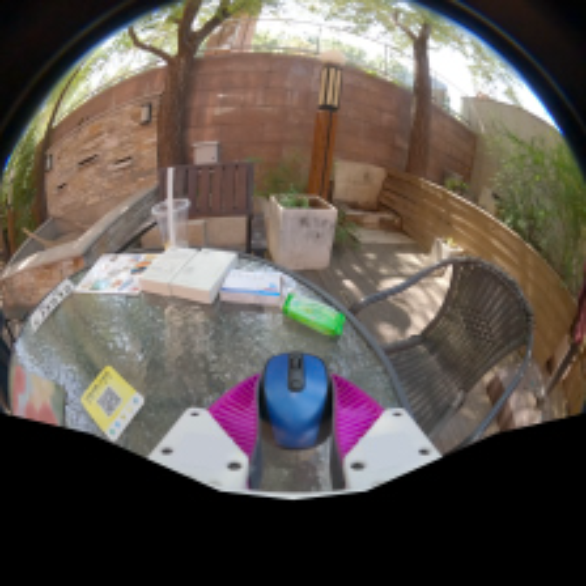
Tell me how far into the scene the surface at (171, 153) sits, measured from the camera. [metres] 2.109 metres
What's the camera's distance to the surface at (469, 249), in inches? 70.2 inches
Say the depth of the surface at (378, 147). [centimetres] 286.4 centimetres
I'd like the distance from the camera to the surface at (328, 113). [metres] 1.495 metres
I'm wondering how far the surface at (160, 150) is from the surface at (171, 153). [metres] 0.163 metres
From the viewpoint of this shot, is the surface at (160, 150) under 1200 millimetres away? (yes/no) No
